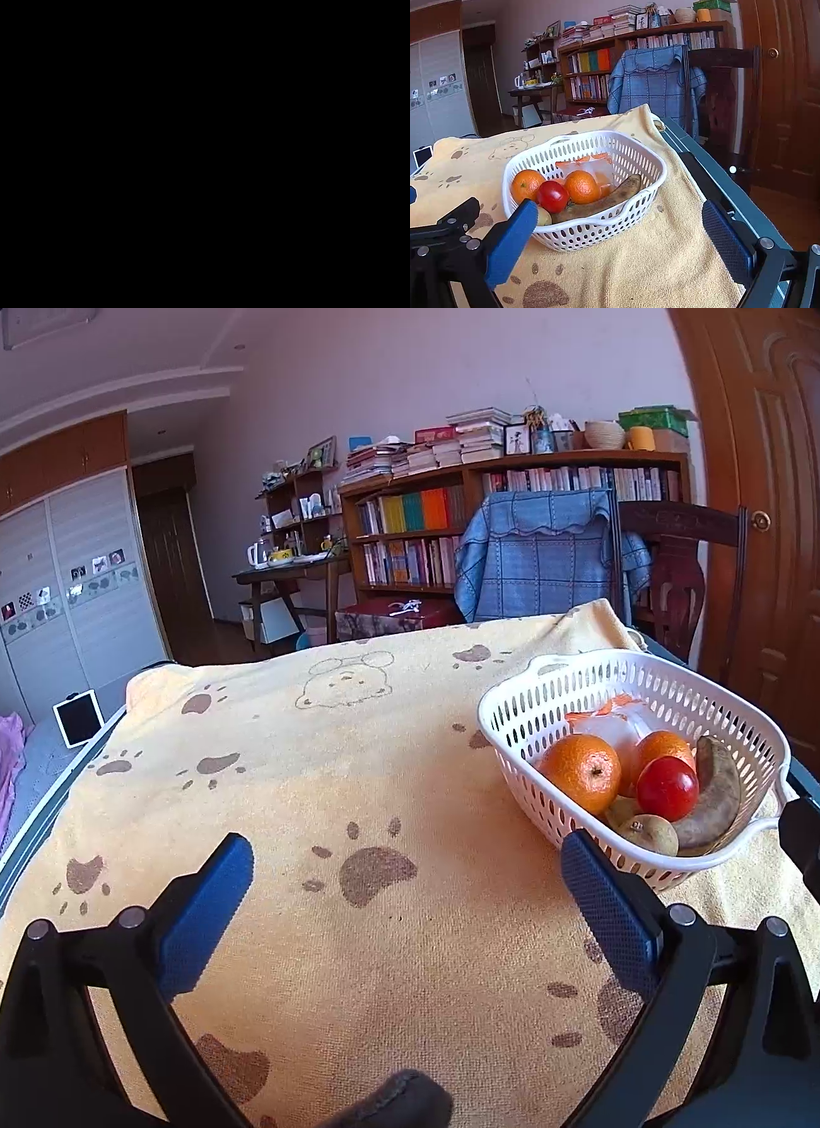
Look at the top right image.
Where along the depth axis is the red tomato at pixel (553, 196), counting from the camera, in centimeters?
about 17.2 cm
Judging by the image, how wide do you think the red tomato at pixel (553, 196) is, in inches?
about 1.2 in
